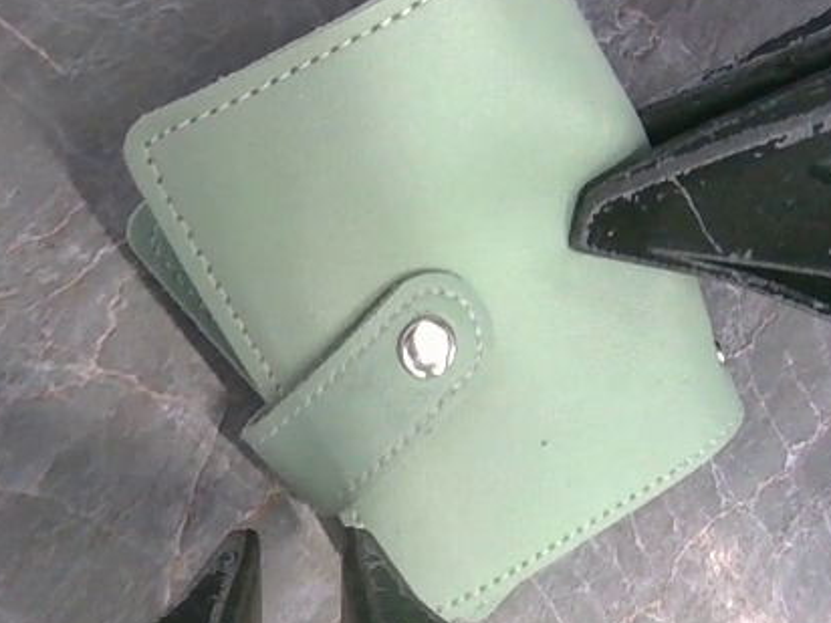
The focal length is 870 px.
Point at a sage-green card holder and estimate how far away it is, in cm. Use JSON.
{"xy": [483, 369], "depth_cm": 14.6}
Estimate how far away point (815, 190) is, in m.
0.128
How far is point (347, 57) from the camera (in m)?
0.124
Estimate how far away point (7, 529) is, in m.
0.146
